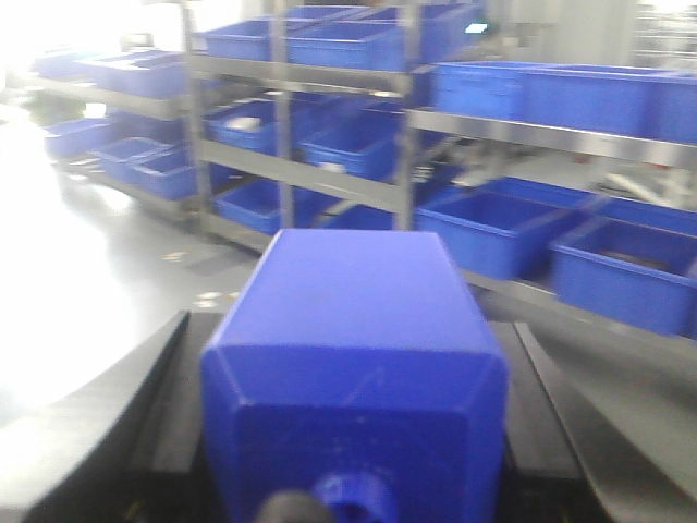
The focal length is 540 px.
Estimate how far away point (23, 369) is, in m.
1.802
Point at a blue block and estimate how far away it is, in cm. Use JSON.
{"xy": [354, 391], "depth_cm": 7.5}
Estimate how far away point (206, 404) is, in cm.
8.1
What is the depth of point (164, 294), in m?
2.325
